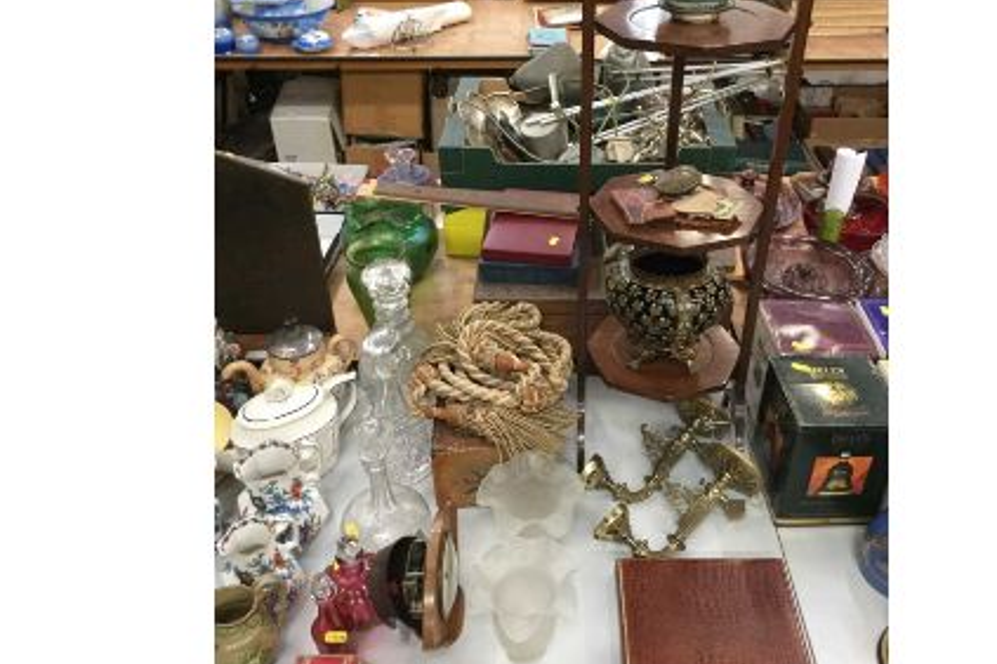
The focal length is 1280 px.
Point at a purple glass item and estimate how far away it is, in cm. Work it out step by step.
Location: (814, 269)
Edges: (748, 257), (870, 281)
Size in the image = sqrt((870 - 748)^2 + (281 - 257)^2) = 124 px
Real size ≈ 20.5 cm
Depth = focal length * real size / size in the image = 1280 * 20.5 / 124 = 211.6 cm
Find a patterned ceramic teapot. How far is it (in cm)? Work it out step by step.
Location: (298, 356)
Edges: (222, 373), (357, 344)
Size in the image = sqrt((357 - 222)^2 + (373 - 344)^2) = 138 px
Real size ≈ 20.3 cm
Depth = focal length * real size / size in the image = 1280 * 20.3 / 138 = 188.3 cm
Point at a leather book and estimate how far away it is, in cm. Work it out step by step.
Location: (710, 627)
Edges: (621, 613), (804, 641)
Size in the image = sqrt((804 - 621)^2 + (641 - 613)^2) = 185 px
Real size ≈ 23.2 cm
Depth = focal length * real size / size in the image = 1280 * 23.2 / 185 = 160.5 cm
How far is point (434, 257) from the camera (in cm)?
219.6
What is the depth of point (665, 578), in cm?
165.2
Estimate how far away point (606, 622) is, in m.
1.628
